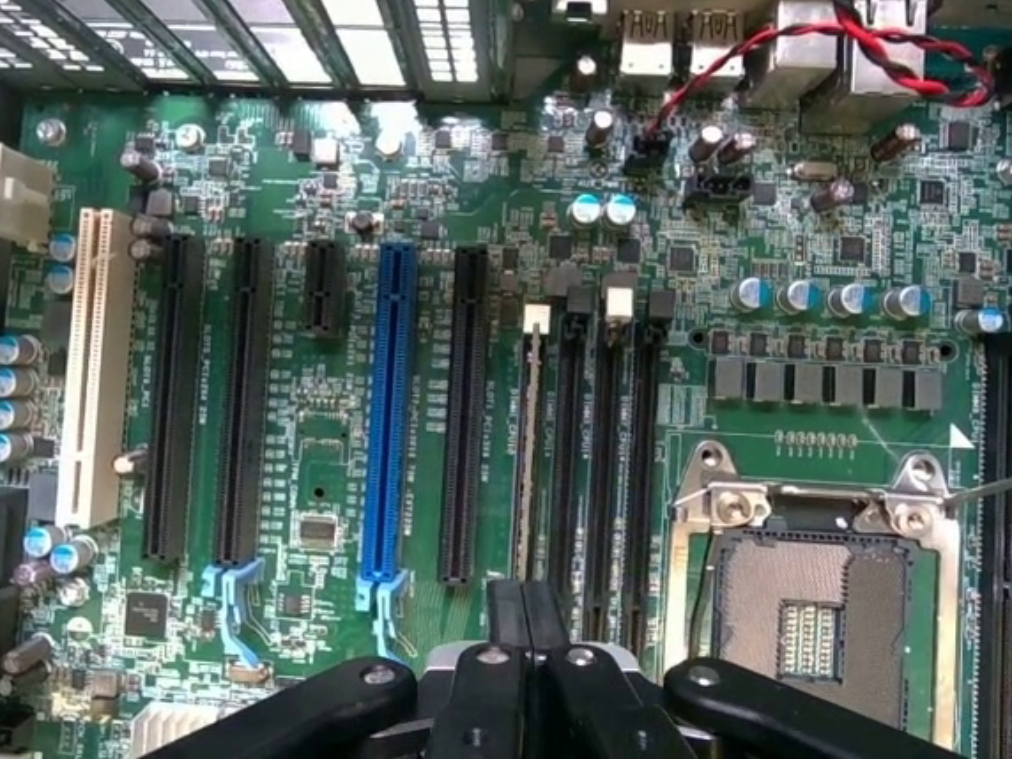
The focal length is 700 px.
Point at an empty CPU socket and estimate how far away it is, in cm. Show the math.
Location: (814, 611)
Endpoints: (713, 617), (907, 632)
Size in the image = sqrt((907 - 713)^2 + (632 - 617)^2) = 195 px
Real size: about 5.1 cm
Depth = focal length * real size / size in the image = 700 * 5.1 / 195 = 18.3 cm
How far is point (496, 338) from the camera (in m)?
0.194
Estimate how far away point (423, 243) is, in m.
0.197
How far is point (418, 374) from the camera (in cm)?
19.5
